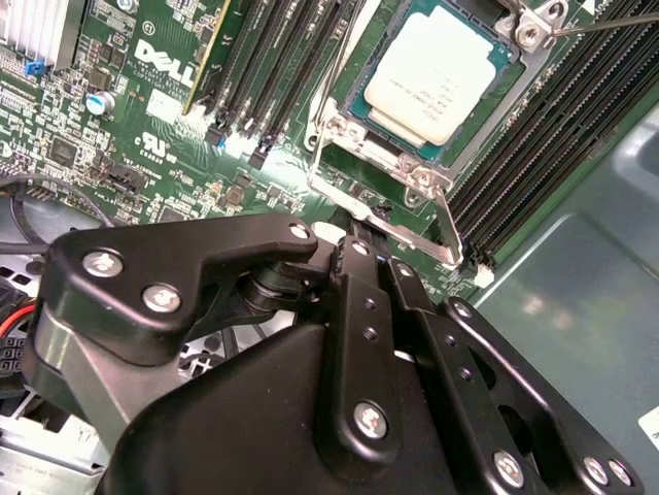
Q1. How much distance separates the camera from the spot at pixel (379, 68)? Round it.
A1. 16 centimeters

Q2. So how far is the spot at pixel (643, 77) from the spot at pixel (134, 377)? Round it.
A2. 21 centimeters

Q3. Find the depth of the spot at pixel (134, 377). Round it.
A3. 7 centimeters

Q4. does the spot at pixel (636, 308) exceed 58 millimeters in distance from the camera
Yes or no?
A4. yes

